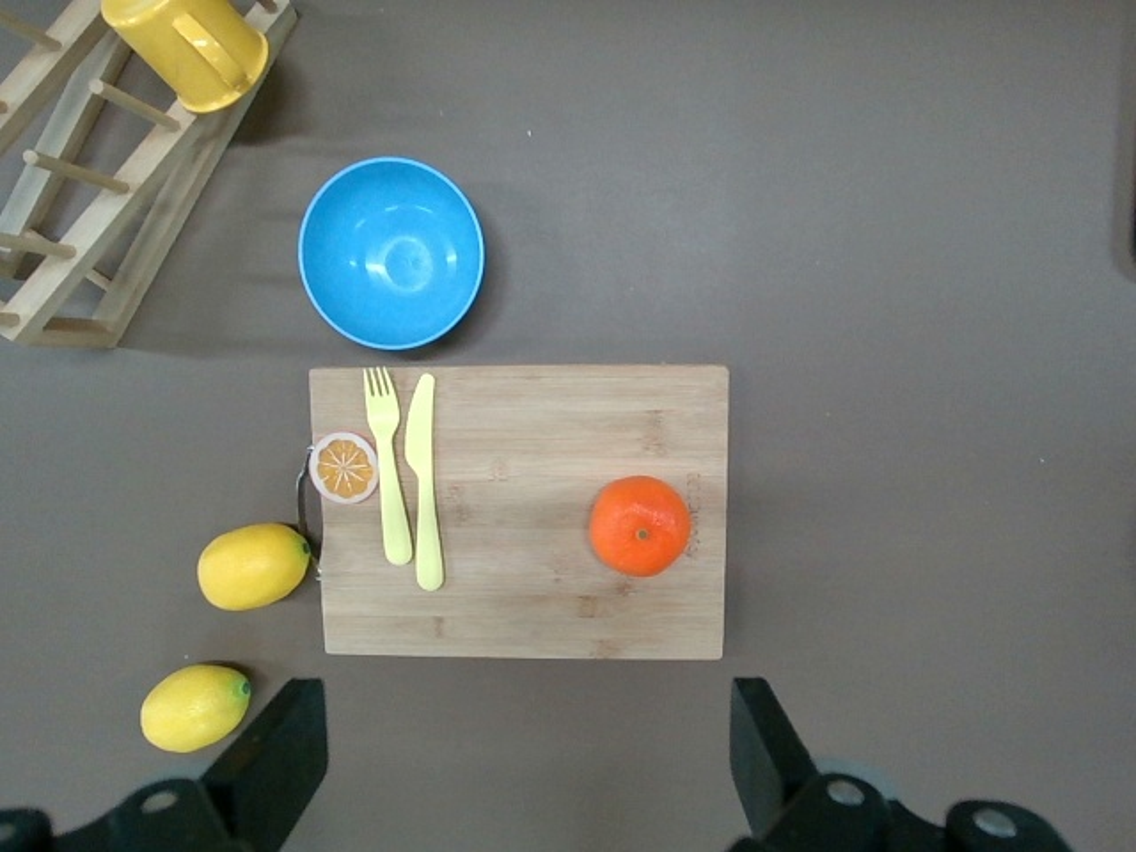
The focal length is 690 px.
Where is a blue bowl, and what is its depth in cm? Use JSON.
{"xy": [393, 247], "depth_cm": 52.4}
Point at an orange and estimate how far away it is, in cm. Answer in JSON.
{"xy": [641, 519], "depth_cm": 48.8}
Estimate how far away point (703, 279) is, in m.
0.533
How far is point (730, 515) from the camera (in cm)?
55.4
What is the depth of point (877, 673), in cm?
56.4
